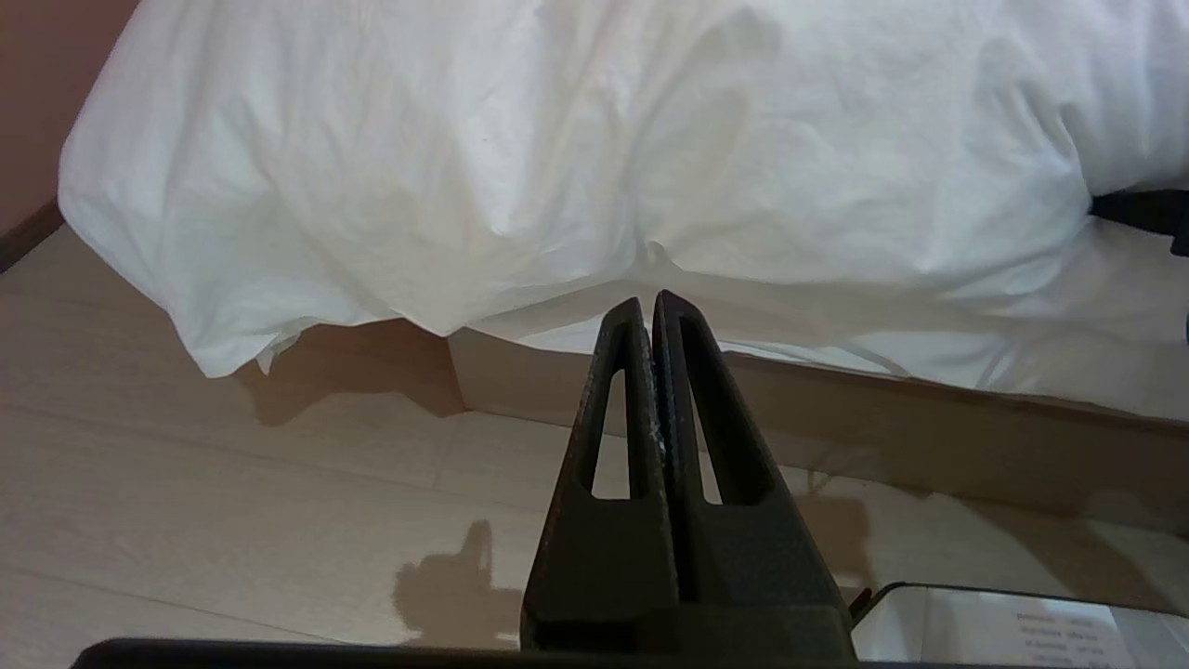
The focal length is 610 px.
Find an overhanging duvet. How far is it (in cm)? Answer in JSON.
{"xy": [558, 140], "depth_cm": 38.4}
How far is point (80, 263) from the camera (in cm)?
102.8
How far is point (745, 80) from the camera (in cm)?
34.5
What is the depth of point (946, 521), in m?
0.78
